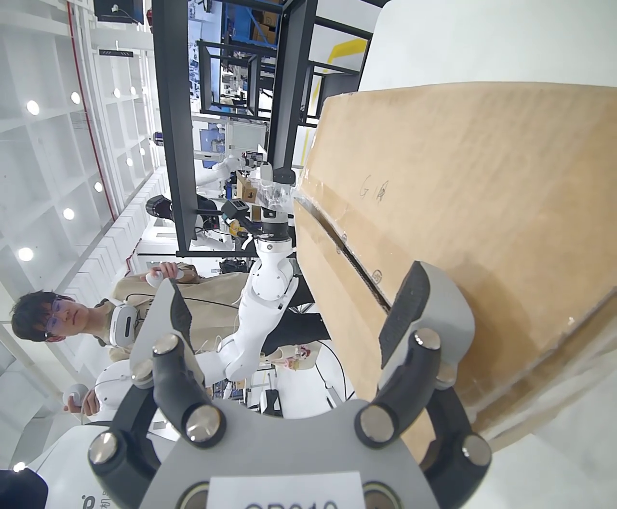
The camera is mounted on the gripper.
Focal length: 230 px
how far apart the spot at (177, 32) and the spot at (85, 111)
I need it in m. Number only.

5.679

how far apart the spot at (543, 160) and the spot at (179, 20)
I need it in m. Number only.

0.910

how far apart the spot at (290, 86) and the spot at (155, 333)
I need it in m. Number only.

0.773

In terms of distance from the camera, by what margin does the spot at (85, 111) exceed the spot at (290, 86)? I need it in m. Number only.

3.502

